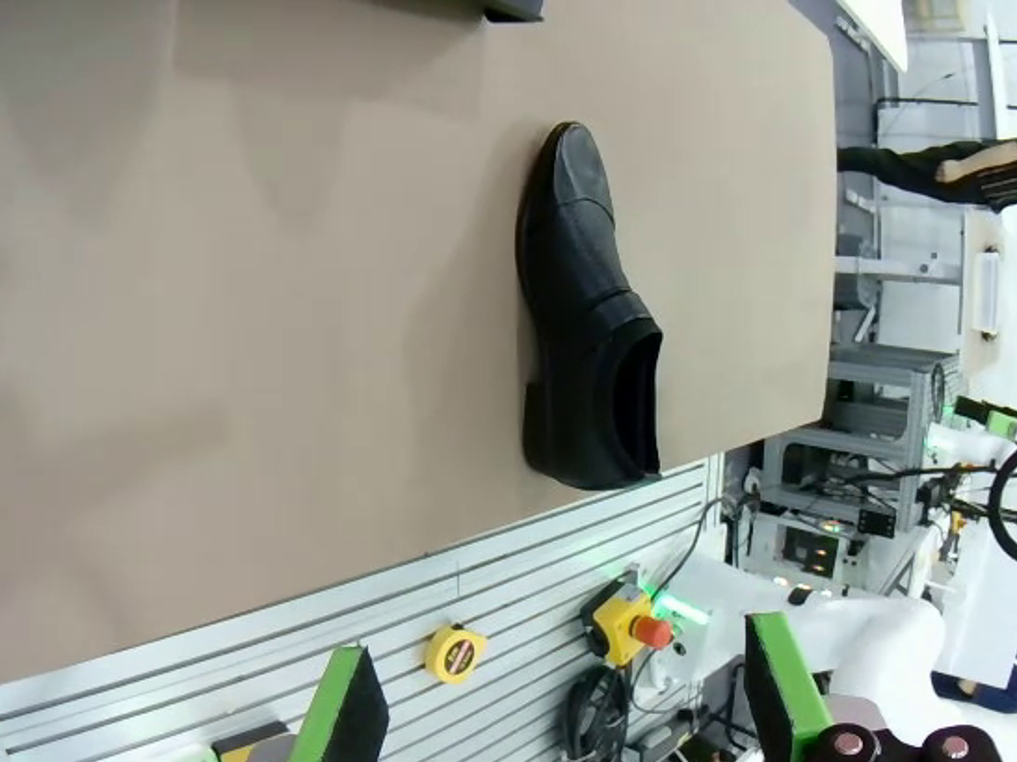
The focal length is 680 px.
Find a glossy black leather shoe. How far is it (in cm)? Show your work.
Position in the image: (590, 435)
Edges: (530, 308), (641, 304)
Span in the image = sqrt((641 - 530)**2 + (308 - 304)**2) = 111 px
Actual span ~ 8.1 cm
Depth = focal length * actual span / span in the image = 680 * 8.1 / 111 = 49.6 cm
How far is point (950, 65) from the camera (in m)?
2.996
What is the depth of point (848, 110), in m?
3.216
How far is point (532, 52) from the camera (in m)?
0.450
